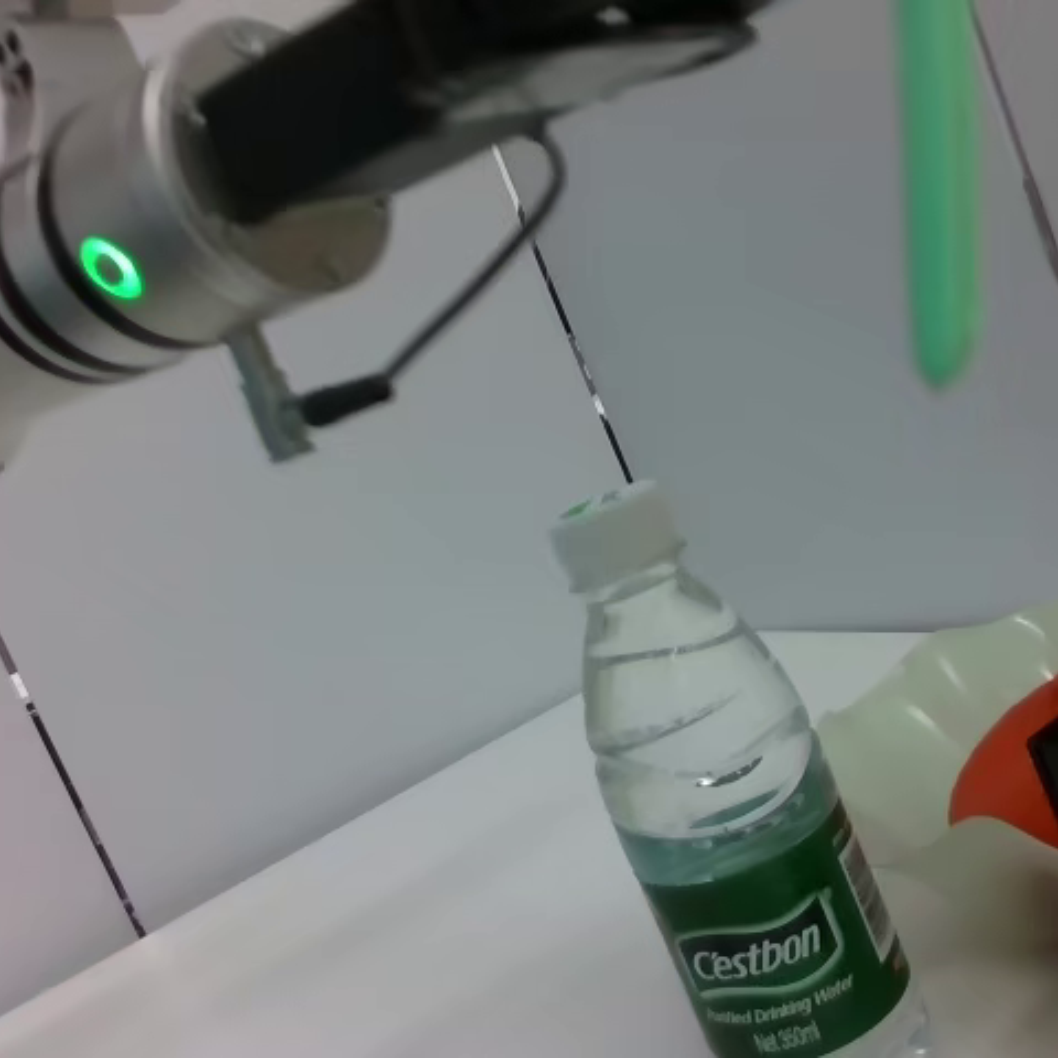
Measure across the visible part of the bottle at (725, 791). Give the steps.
True size ≈ 5.7 cm
Opposite edges: (619, 835), (821, 752)
Size in the image = sqrt((821 - 619)^2 + (835 - 752)^2) = 218 px
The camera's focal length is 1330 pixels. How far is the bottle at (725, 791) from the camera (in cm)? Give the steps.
Distance = focal length * true size / size in the image = 1330 * 5.7 / 218 = 34.8 cm
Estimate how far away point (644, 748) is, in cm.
33.7
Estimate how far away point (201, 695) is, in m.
0.82
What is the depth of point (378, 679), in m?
0.86
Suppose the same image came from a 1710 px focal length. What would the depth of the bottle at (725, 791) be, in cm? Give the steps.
Distance = focal length * true size / size in the image = 1710 * 5.7 / 218 = 44.7 cm
